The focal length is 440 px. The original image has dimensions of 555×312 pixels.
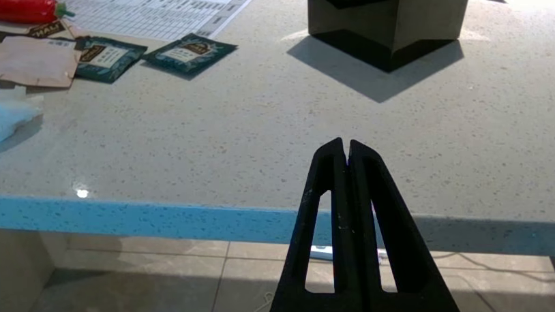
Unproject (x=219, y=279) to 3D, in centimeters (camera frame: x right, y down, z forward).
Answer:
(-18.2, 39.0, 139.2)

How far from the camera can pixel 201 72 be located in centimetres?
48.6

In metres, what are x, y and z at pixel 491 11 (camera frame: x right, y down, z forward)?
(0.290, -0.196, 0.590)

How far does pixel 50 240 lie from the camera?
145.4 centimetres

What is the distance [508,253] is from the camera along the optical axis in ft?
1.031

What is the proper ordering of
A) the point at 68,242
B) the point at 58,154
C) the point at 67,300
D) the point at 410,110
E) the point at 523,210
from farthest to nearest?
the point at 68,242, the point at 67,300, the point at 410,110, the point at 58,154, the point at 523,210

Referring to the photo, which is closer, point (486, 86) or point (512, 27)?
point (486, 86)

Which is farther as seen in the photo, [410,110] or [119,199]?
[410,110]

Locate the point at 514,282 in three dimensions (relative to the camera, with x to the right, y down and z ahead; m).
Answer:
(0.699, 0.373, 1.243)

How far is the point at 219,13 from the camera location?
61.9 cm

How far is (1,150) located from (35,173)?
0.052 m

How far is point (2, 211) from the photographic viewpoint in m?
0.350

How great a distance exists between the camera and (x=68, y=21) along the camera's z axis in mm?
587

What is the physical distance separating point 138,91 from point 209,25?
175 mm

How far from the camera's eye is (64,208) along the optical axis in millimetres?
339

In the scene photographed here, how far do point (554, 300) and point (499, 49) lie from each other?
1.019 metres

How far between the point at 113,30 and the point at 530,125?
49.4 cm

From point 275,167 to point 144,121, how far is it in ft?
0.454

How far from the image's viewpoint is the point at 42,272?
1.422 m

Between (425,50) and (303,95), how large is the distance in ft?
0.542

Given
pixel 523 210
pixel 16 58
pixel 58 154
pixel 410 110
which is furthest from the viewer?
pixel 16 58

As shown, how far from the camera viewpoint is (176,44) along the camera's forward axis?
53.4 cm

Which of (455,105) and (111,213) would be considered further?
(455,105)
